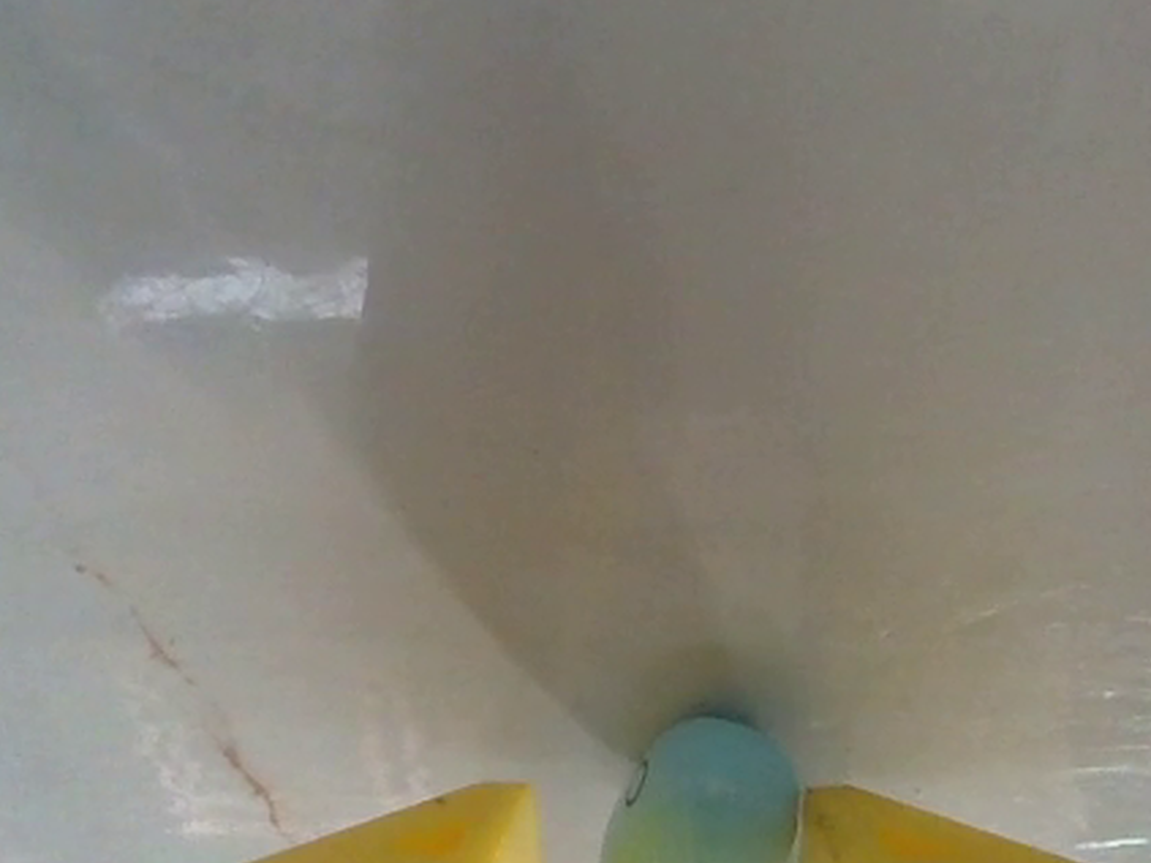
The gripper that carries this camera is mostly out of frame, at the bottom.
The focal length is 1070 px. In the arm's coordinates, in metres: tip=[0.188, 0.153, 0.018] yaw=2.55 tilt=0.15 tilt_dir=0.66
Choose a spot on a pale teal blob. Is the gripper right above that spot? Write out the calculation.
Pale teal blob: at (706, 820)
Spot straight below the gripper: (671, 834)
Error right in the picture ≈ 0.003 m
Error up in the picture ≈ 0.007 m
Picture right, in the arm's axes = (cos(yaw), sin(yaw)) = (cos(2.55), sin(2.55)) = (-0.830, 0.558)
Picture up, in the arm's axes = (-sin(yaw), cos(yaw)) = (-0.558, -0.830)
Move = error right × picture right + error up × picture up = 0.003 × (-0.830, 0.558) + 0.007 × (-0.558, -0.830) = (-0.006, -0.004) m
New position = tip + move = (0.188, 0.153) + (-0.006, -0.004) = (0.182, 0.149) m
Distance to move = √((-0.006)² + (-0.004)²) = 0.007 m
Lined up (within 0.02 m)? 0.007 < 0.02, so yes
